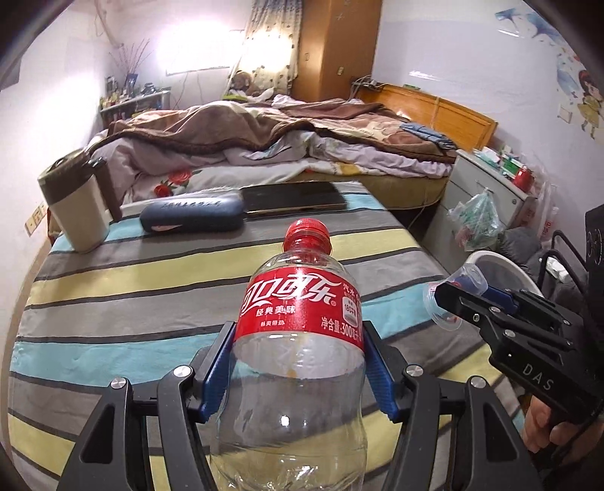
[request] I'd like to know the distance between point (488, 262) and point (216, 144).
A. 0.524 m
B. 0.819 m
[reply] B
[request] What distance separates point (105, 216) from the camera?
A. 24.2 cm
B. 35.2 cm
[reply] A
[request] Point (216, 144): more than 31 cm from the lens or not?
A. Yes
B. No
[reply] A
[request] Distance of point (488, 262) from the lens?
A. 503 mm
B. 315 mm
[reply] B
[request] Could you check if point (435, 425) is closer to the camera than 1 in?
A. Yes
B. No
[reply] B
